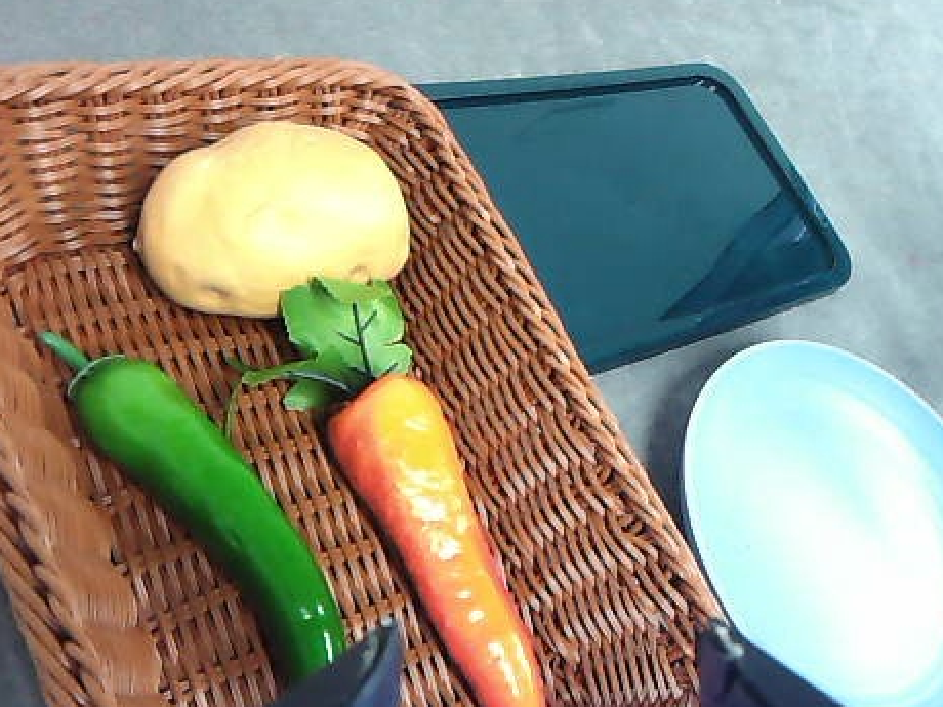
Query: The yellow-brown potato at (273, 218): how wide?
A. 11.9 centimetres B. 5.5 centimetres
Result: B
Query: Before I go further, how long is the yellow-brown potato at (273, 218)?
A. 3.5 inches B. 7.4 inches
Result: A
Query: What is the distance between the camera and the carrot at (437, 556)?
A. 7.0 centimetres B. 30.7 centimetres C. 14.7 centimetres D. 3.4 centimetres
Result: B
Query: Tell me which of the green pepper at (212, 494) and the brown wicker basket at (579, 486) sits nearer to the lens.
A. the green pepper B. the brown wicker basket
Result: A
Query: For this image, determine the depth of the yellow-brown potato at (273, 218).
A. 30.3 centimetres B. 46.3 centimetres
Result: A
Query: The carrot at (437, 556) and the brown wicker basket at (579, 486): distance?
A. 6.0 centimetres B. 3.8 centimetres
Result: A
